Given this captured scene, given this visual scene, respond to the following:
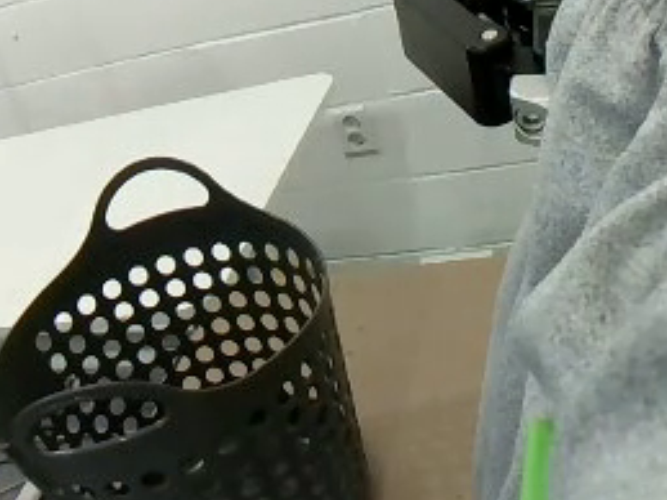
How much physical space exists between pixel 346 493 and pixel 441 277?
309 millimetres

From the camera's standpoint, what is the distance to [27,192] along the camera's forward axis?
135.7 cm

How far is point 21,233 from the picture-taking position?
4.068ft

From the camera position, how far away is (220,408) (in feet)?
1.620

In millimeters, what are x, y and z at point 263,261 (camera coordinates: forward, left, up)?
(662, 50, -9)

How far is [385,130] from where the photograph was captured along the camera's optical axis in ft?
6.304

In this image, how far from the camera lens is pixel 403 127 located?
1908 millimetres

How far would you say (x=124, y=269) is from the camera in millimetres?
684

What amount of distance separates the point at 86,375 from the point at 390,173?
1.360 m

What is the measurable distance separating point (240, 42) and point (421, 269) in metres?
1.115

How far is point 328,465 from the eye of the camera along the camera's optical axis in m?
0.579

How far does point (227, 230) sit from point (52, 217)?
67.3 centimetres

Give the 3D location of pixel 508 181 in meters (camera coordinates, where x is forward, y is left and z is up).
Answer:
(1.929, -0.367, 0.142)

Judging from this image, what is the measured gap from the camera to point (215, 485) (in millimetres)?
520

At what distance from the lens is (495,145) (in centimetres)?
188.9

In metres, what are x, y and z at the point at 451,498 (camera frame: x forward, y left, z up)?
(0.646, -0.082, -0.178)

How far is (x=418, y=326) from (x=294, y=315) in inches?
7.44

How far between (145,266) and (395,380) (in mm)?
229
